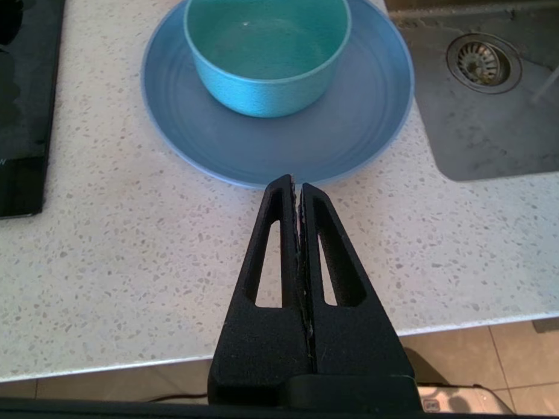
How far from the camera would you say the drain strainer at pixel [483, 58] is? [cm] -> 34
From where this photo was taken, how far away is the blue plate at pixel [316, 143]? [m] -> 0.29
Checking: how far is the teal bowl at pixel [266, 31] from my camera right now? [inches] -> 13
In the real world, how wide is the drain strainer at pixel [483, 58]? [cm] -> 6
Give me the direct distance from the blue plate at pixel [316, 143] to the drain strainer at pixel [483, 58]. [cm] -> 18
